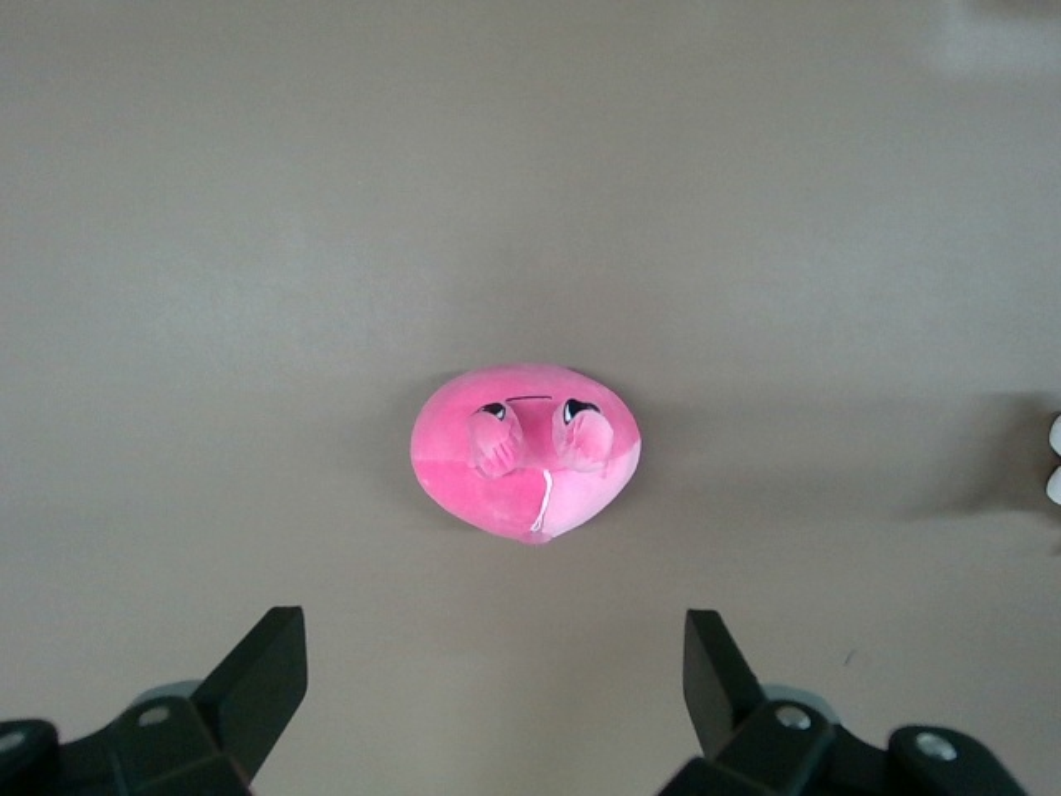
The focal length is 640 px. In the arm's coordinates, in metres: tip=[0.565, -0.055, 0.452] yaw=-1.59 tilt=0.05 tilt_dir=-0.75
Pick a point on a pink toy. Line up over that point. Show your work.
Pink toy: pixel (524, 448)
Where the gripper would land: (508, 477)
Error right in the image ≈ 0.012 m
Error up in the image ≈ 0.015 m
Image right, in the arm's axes = (cos(yaw), sin(yaw)) = (cos(-1.59), sin(-1.59)) = (-0.019, -1.000)
Image up, in the arm's axes = (-sin(yaw), cos(yaw)) = (1.000, -0.019)
Move = error right * image right + error up * image up = 0.012 * (-0.019, -1.000) + 0.015 * (1.000, -0.019) = (0.015, -0.012) m
Target = tip + move = (0.565, -0.055) + (0.015, -0.012) = (0.580, -0.067) m
Length of the move = sqrt(0.015^2 + (-0.012)^2) = 0.019 m
Lined up before moving (within 0.02 m)? 0.019 < 0.02, so yes
